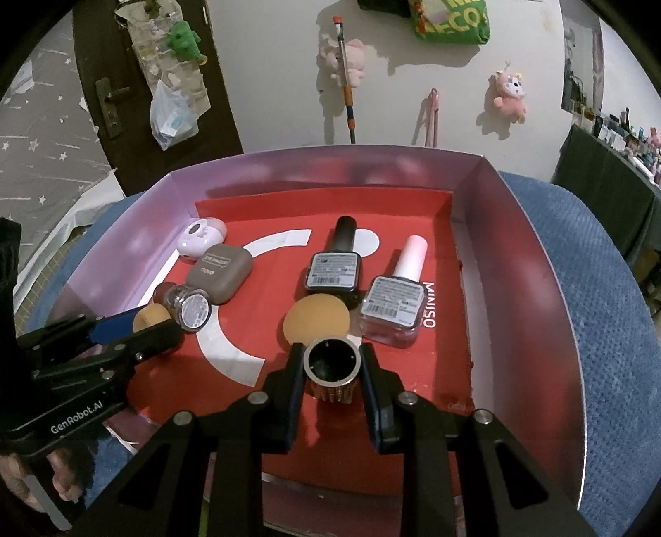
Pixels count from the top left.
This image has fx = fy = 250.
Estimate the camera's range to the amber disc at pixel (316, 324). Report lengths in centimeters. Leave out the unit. 13.8
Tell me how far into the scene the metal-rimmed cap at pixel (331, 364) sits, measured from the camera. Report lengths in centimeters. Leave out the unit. 12.6
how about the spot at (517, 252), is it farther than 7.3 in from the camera no
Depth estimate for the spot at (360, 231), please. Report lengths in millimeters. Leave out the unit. 204
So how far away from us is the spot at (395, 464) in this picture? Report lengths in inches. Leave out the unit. 3.8
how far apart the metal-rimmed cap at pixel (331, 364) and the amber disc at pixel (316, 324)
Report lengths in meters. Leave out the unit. 0.024
